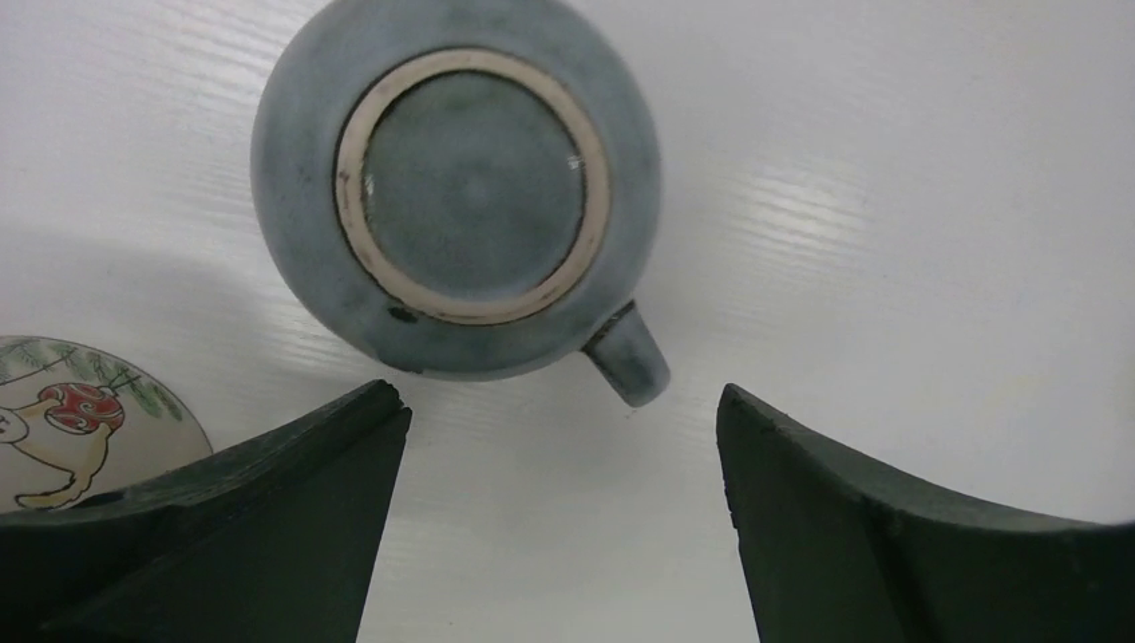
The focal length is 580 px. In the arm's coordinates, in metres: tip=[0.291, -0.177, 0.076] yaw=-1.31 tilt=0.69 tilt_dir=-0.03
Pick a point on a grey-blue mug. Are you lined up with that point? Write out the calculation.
Grey-blue mug: at (459, 174)
Where the gripper would land, going straight down: (521, 331)
Error right in the picture: about -0.023 m
Error up in the picture: about 0.054 m
Picture right, in the arm's axes = (cos(yaw), sin(yaw)) = (cos(-1.31), sin(-1.31)) = (0.258, -0.966)
Picture up, in the arm's axes = (-sin(yaw), cos(yaw)) = (0.966, 0.258)
Move = error right * picture right + error up * picture up = -0.023 * (0.258, -0.966) + 0.054 * (0.966, 0.258) = (0.046, 0.036) m
Target = tip + move = (0.291, -0.177) + (0.046, 0.036) = (0.337, -0.141) m
Length of the move = sqrt(0.046^2 + 0.036^2) = 0.058 m
Lined up (within 0.02 m)? 0.058 >= 0.02, so no
